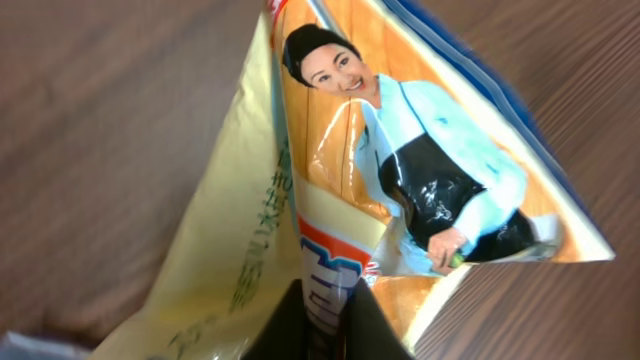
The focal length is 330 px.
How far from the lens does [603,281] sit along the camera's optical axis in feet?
0.80

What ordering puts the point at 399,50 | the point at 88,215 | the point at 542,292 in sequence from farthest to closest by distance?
the point at 542,292
the point at 399,50
the point at 88,215

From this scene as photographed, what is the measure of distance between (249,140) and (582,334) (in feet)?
0.91

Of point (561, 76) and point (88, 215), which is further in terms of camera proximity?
point (561, 76)

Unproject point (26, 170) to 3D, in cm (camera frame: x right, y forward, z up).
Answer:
(-15.3, 16.8, 0.5)

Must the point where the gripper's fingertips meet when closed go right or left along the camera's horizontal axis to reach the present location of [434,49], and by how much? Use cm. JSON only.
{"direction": "right", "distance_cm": 8.0}

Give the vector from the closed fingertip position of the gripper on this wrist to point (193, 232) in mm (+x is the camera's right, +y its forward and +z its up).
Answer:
(-69, 83, 5)

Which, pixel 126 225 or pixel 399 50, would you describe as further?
pixel 399 50

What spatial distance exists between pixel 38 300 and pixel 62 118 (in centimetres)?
9.5

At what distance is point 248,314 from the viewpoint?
6.92 inches

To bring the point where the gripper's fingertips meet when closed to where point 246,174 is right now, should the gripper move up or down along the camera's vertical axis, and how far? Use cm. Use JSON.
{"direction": "up", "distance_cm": 3.7}

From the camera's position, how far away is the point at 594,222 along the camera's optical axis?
24.7 cm

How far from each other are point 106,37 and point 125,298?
5.69 inches

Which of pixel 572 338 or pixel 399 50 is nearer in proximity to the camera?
pixel 399 50

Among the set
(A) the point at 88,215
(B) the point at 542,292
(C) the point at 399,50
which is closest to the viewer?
(A) the point at 88,215

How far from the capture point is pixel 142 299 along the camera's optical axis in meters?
0.17

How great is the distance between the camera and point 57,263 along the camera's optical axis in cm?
16.8

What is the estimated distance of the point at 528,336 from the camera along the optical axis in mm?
228

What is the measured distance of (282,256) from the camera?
18.3 cm

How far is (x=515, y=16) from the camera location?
24.2 centimetres

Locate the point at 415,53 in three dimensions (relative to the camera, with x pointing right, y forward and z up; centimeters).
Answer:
(6.2, 21.4, 8.4)

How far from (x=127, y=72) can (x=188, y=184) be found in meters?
0.07

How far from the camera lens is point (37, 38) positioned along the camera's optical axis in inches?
6.79

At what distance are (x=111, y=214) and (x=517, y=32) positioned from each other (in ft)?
0.98

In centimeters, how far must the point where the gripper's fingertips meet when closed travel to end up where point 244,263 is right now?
9.6

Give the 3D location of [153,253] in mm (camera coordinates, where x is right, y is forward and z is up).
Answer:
(-92, 178, -40)

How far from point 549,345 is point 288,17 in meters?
0.28
